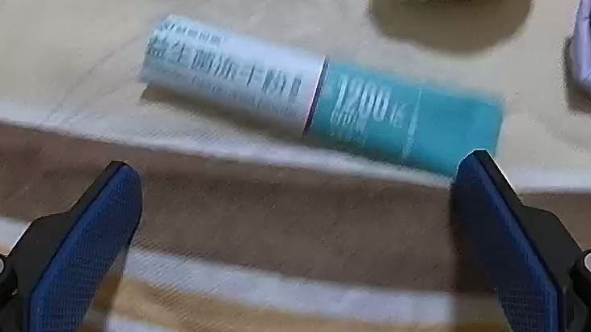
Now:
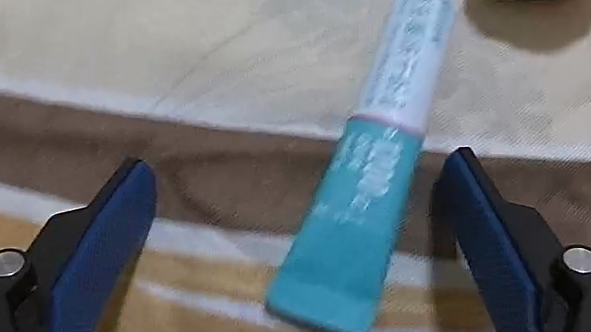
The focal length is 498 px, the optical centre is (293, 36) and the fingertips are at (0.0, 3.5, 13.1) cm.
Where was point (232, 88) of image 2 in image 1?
[116, 99]
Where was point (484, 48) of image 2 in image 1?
[390, 53]
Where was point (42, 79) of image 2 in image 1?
out of view
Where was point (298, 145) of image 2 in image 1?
[169, 161]
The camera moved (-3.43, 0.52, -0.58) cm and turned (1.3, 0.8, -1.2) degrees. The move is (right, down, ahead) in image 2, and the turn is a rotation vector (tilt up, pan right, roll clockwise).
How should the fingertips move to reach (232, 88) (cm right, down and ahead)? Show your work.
In image 1: (116, 99)
Lens distortion: small
Without the rotation = (116, 99) rotated by (-1.3, -0.8, 1.2) degrees = (106, 107)
Shift in x = 106 - 232 = -126 px
Pixels from centre = 106 - 293 = -187 px
Depth = (focal length * move right - pixels from centre * move ahead) / shift = (498 * (-3.43) - (-187) * (-0.58)) / (-126) = (-1708.14 - 108.46) / (-126) = -1816.6 / (-126) = 14.4 cm
Right of the camera = (x - centre x) * depth / focal length = (232 - 293) * 14.4 / 498 = -1.8 cm
Down from the camera = (y - centre y) * depth / focal length = (88 - 36) * 14.4 / 498 = 1.5 cm
From the fingertips = (right, down, depth) - fingertips = (-1.8, 1.5, 14.4) - (0.0, 3.5, 13.1) = (-1.8, -2.0, 1.3) cm
If I closed now, would that point be between the fingertips? no
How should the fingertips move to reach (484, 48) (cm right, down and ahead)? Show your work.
In image 1: (390, 53)
Lens distortion: too large to triangulate
Estimated depth: about 14.4 cm
Right of the camera: about 5.8 cm
Down from the camera: about 0.4 cm
From the fingertips = (right, down, depth) - fingertips = (5.8, 0.4, 14.4) - (0.0, 3.5, 13.1) = (5.8, -3.1, 1.3) cm
If I closed now, would that point be between the fingertips? no
